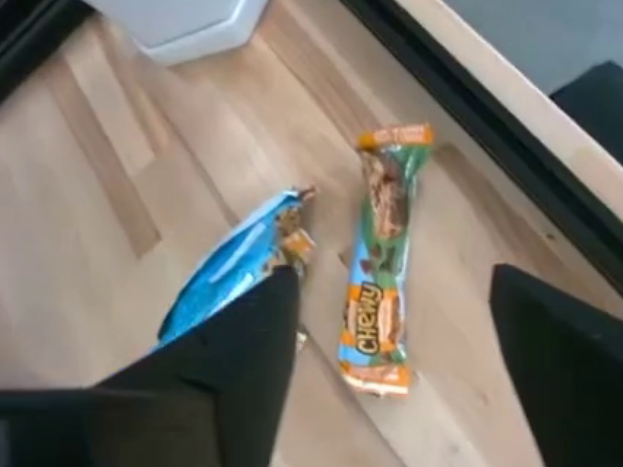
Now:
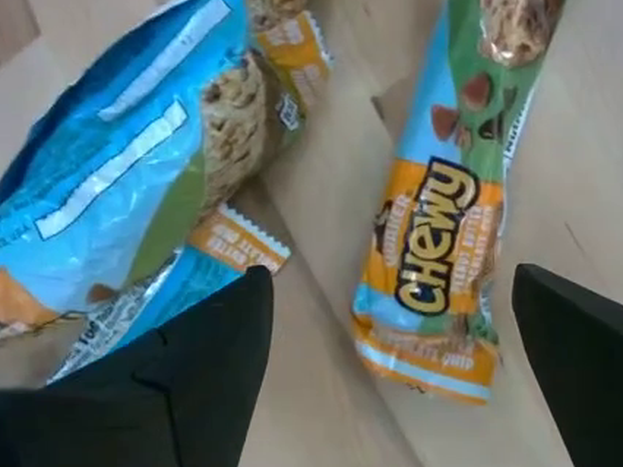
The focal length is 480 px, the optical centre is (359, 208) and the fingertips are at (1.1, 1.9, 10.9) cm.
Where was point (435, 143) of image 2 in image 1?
[363, 275]
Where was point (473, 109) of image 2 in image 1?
[375, 259]
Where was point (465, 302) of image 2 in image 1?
[387, 345]
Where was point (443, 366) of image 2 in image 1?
[385, 380]
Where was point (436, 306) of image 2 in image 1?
[374, 349]
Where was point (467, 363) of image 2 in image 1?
[395, 376]
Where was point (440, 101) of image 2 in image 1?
[362, 257]
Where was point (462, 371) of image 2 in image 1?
[394, 380]
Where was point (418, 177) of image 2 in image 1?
[358, 291]
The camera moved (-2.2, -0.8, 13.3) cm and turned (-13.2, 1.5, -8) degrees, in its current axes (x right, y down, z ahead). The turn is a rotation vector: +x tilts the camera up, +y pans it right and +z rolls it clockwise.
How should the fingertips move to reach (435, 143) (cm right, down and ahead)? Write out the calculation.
Same point in image 1: (363, 275)
Lens distortion: small
With the camera's turn undone = (363, 275) rotated by (13.2, -1.5, 8) degrees = (349, 163)
Shift in x = 349 - 435 = -86 px
Pixels from centre = 349 - 359 = -10 px
Depth = (focal length * move right - pixels from centre * move ahead) / shift = (480 * (-2.2) - (-10) * 13.3) / (-86) = (-1056 - (-133)) / (-86) = -923 / (-86) = 10.7 cm
Right of the camera = (x - centre x) * depth / focal length = (435 - 359) * 10.7 / 480 = 1.7 cm
Down from the camera = (y - centre y) * depth / focal length = (143 - 208) * 10.7 / 480 = -1.4 cm
Offset = (right, down, depth) - fingertips = (1.7, -1.4, 10.7) - (1.1, 1.9, 10.9) = (0.6, -3.3, -0.2) cm
If I closed now, would that point be between the fingertips? no
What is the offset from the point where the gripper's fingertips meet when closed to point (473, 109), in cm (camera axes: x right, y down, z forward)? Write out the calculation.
Same point in image 1: (375, 259)
Lens distortion: small
With the camera's turn undone = (375, 259) rotated by (13.2, -1.5, 8) degrees = (363, 149)
Shift in x = 363 - 473 = -110 px
Pixels from centre = 363 - 359 = 4 px
Depth = (focal length * move right - pixels from centre * move ahead) / shift = (480 * (-2.2) - 4 * 13.3) / (-110) = (-1056 - 53.2) / (-110) = -1109.2 / (-110) = 10.1 cm
Right of the camera = (x - centre x) * depth / focal length = (473 - 359) * 10.1 / 480 = 2.4 cm
Down from the camera = (y - centre y) * depth / focal length = (109 - 208) * 10.1 / 480 = -2.1 cm
Offset = (right, down, depth) - fingertips = (2.4, -2.1, 10.1) - (1.1, 1.9, 10.9) = (1.3, -4.0, -0.8) cm
If I closed now, would that point be between the fingertips? no
